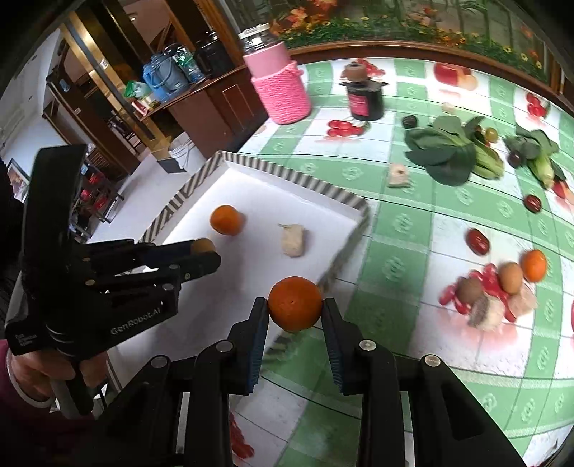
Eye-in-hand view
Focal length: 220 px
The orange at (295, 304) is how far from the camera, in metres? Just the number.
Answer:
0.111
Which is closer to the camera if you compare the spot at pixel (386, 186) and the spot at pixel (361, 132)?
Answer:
spot at pixel (386, 186)
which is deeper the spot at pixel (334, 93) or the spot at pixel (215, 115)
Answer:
spot at pixel (215, 115)
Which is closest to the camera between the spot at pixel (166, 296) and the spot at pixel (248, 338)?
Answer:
spot at pixel (248, 338)
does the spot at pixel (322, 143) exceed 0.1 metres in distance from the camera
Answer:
yes
